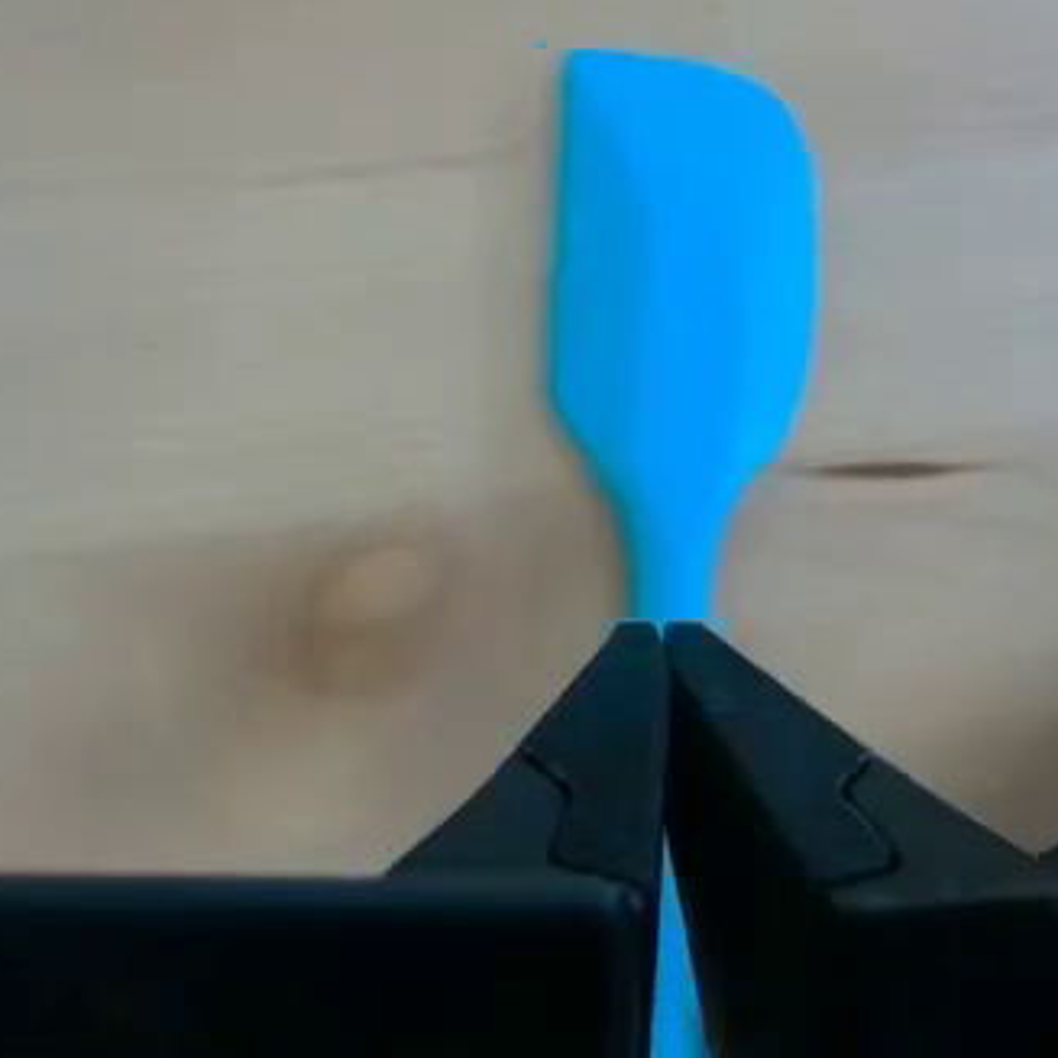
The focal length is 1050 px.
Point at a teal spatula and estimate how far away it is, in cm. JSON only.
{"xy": [681, 351], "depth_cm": 15.6}
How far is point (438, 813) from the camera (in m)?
0.152
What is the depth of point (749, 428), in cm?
15.8
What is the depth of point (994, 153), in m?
0.167
